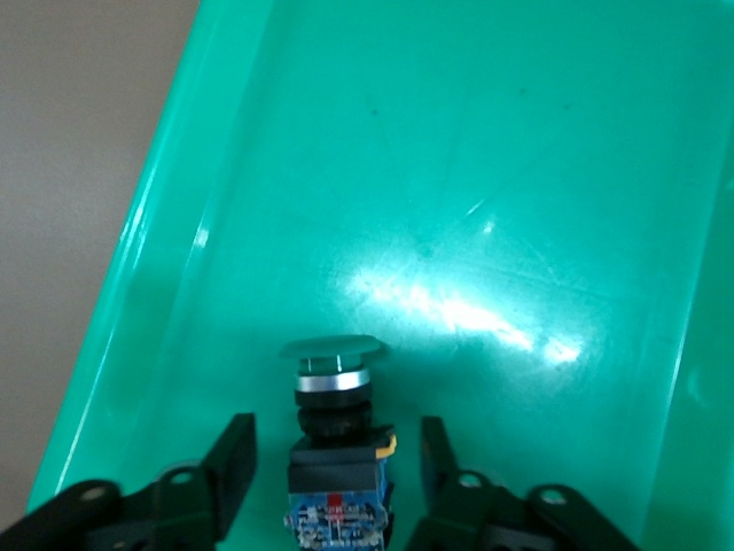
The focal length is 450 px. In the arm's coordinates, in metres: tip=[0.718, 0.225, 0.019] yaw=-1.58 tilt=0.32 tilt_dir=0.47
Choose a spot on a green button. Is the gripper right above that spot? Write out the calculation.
Green button: pixel (336, 431)
Where the gripper would land: (340, 439)
Error right in the image ≈ 0.000 m
Error up in the image ≈ 0.003 m
Image right, in the arm's axes = (cos(yaw), sin(yaw)) = (cos(-1.58), sin(-1.58)) = (-0.009, -1.000)
Image up, in the arm's axes = (-sin(yaw), cos(yaw)) = (1.000, -0.009)
Move = error right · image right + error up · image up = 0.000 · (-0.009, -1.000) + 0.003 · (1.000, -0.009) = (0.003, 0.000) m
New position = tip + move = (0.718, 0.225) + (0.003, 0.000) = (0.721, 0.225) m
Distance to move = √(0.003² + 0.000²) = 0.003 m
Lined up (within 0.02 m)? 0.003 < 0.02, so yes
